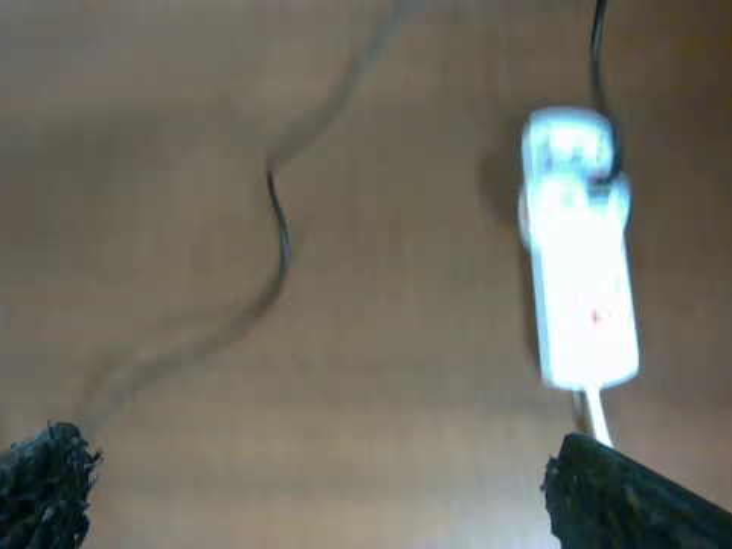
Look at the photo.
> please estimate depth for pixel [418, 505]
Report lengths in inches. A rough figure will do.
15 in
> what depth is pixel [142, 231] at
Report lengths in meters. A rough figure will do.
0.41 m
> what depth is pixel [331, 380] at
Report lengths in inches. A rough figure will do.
15 in
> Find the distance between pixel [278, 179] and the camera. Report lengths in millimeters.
425 mm
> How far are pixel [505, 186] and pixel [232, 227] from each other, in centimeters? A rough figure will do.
23 cm
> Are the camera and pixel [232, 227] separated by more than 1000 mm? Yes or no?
no
